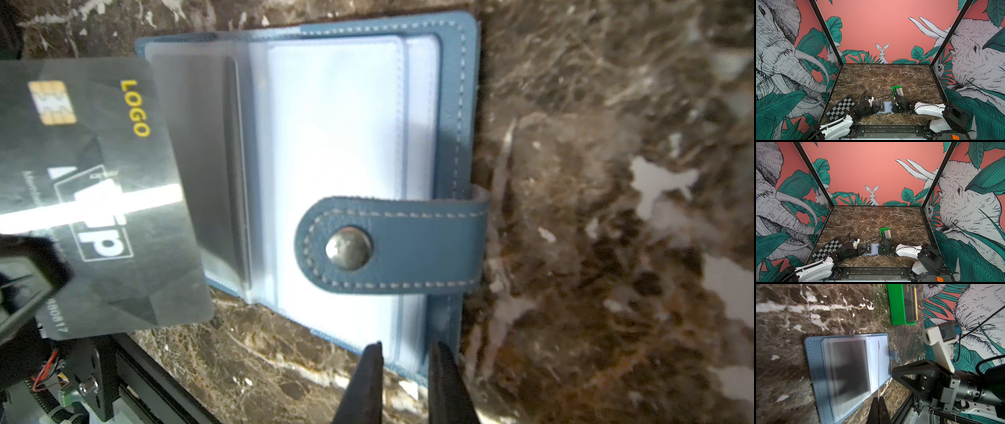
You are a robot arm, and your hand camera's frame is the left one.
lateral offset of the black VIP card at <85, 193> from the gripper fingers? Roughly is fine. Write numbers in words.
Nine centimetres to the left.
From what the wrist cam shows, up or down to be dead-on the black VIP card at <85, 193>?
Up.
